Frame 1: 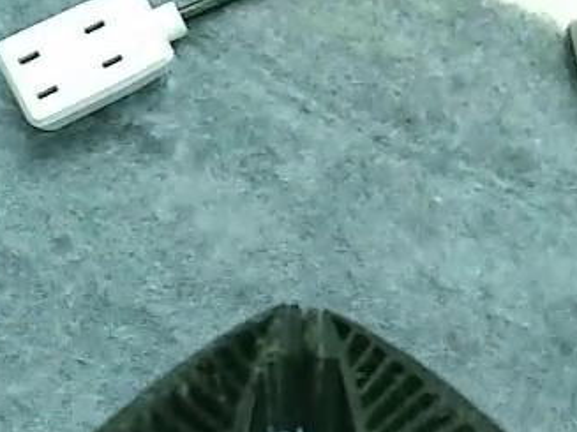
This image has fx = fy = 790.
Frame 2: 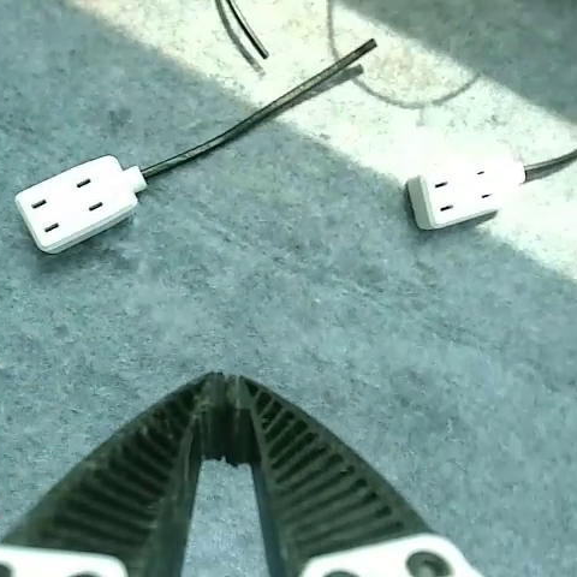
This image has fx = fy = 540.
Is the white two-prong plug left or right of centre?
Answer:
Left
